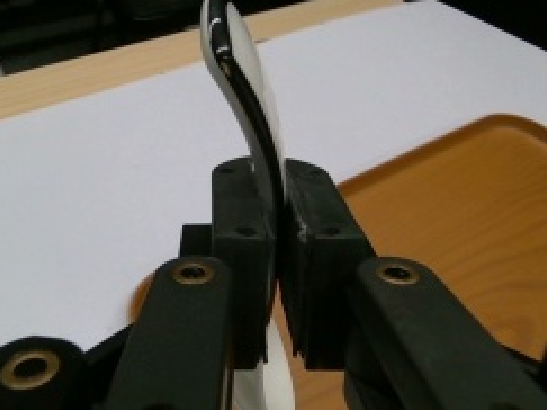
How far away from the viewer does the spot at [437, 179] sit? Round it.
approx. 38 cm
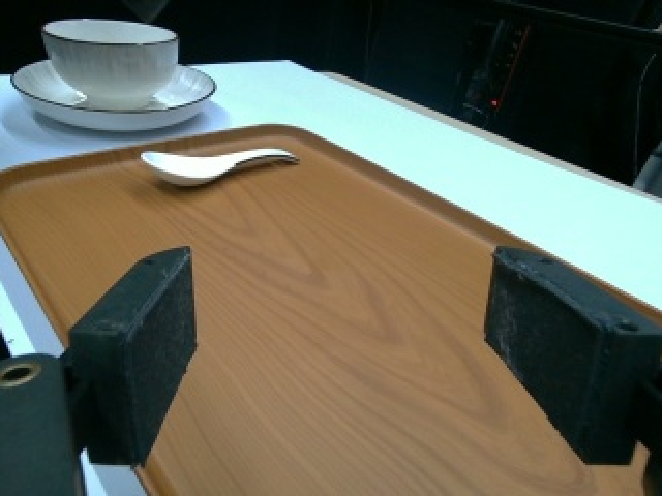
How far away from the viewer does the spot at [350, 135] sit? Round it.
approx. 46 cm
